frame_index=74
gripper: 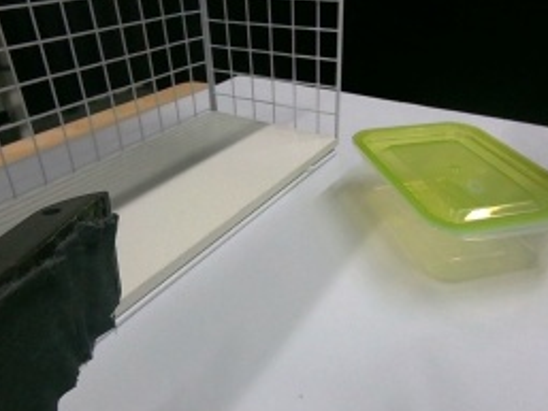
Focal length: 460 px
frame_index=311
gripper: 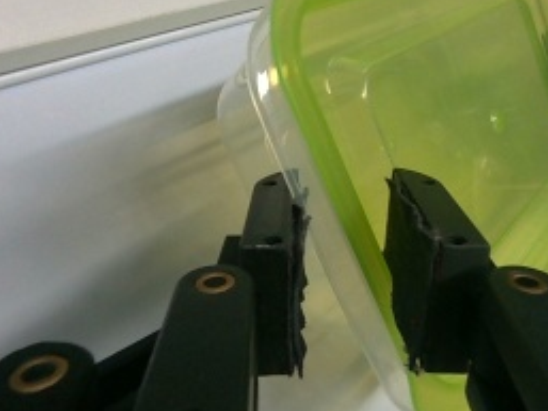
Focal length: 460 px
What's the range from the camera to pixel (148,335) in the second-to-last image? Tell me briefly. Its depth is about 25.6 centimetres.
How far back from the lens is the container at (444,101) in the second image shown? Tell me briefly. Close to 16.6 centimetres.
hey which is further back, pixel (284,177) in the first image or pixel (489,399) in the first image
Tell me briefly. Farther: pixel (284,177) in the first image
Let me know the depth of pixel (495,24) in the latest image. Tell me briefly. It's roughly 17.4 centimetres from the lens.
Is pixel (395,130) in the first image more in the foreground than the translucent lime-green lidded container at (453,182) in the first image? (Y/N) N
